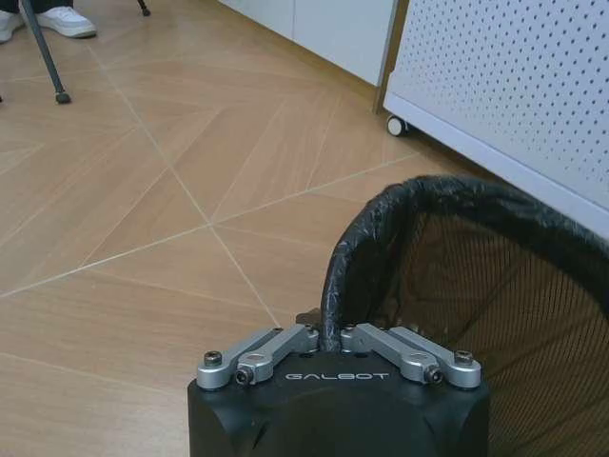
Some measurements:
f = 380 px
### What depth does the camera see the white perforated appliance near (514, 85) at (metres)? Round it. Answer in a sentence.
That's 0.64 m.

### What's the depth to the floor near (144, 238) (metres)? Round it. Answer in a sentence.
It's 0.62 m away.

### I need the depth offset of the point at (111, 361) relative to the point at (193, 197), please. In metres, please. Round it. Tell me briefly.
Approximately -0.24 m.

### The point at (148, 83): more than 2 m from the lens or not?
no

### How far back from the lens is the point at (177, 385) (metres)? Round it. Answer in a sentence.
The point at (177, 385) sits about 0.44 m away.

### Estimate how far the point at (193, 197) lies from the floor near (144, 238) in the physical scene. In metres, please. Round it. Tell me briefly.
About 0.12 m apart.

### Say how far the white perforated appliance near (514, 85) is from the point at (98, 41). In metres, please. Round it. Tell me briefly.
Looks like 1.34 m.

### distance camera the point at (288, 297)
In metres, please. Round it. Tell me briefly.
Approximately 0.54 m.

